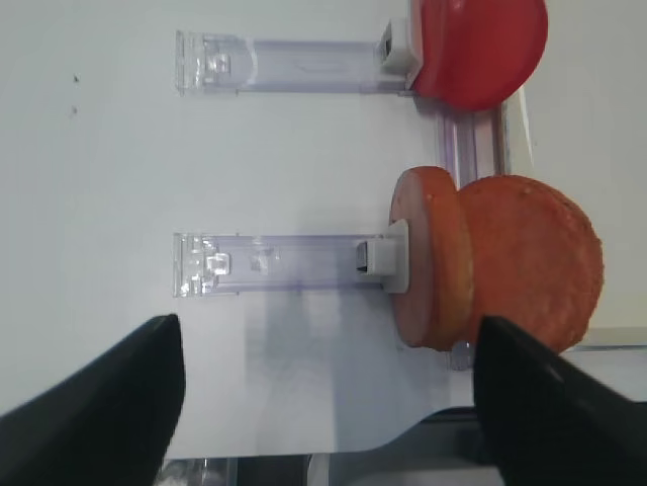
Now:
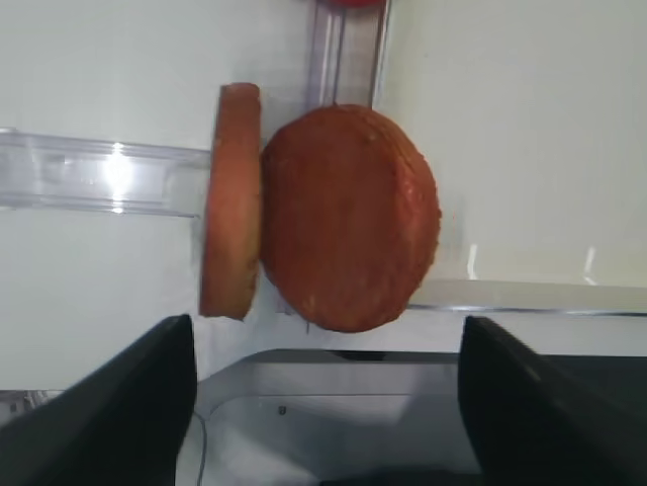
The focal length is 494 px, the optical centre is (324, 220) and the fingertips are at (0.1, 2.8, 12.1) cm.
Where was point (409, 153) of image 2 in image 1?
[563, 197]
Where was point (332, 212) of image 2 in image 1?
[502, 256]
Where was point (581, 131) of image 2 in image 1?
out of view
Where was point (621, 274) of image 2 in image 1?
out of view
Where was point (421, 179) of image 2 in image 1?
[579, 214]
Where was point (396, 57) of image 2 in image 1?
[515, 146]
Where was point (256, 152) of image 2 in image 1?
[458, 201]
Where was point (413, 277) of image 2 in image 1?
[593, 293]
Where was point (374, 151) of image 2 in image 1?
[532, 200]
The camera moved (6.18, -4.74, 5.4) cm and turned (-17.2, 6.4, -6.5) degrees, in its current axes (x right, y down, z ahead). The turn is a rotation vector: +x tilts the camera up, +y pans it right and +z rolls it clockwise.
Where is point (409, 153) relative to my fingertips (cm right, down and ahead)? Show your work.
Match in image 1: (563, 197)
Lens distortion: small
Without the rotation = (563, 197) rotated by (17.2, -6.4, 6.5) degrees = (518, 72)
Parallax in x = 518 - 409 = 109 px
Pixels from centre = 518 - 324 = 194 px
Depth = (focal length * move right - pixels from centre * move ahead) / parallax = (494 * 6.18 - 194 * 5.4) / 109 = (3052.92 - 1047.6) / 109 = 2005.32 / 109 = 18.4 cm
Right of the camera = (x - centre x) * depth / focal length = (409 - 324) * 18.4 / 494 = 3.2 cm
Down from the camera = (y - centre y) * depth / focal length = (153 - 220) * 18.4 / 494 = -2.5 cm
Offset = (right, down, depth) - fingertips = (3.2, -2.5, 18.4) - (0.1, 2.8, 12.1) = (3.1, -5.3, 6.3) cm
Between the fingers? no
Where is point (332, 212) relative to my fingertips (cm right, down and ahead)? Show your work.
Match in image 1: (502, 256)
Lens distortion: small
Without the rotation = (502, 256) rotated by (17.2, -6.4, 6.5) degrees = (447, 124)
Parallax in x = 447 - 332 = 115 px
Pixels from centre = 447 - 324 = 123 px
Depth = (focal length * move right - pixels from centre * move ahead) / parallax = (494 * 6.18 - 123 * 5.4) / 115 = (3052.92 - 664.2) / 115 = 2388.72 / 115 = 20.8 cm
Right of the camera = (x - centre x) * depth / focal length = (332 - 324) * 20.8 / 494 = 0.3 cm
Down from the camera = (y - centre y) * depth / focal length = (212 - 220) * 20.8 / 494 = -0.3 cm
Offset = (right, down, depth) - fingertips = (0.3, -0.3, 20.8) - (0.1, 2.8, 12.1) = (0.2, -3.1, 8.7) cm
Between the fingers? no
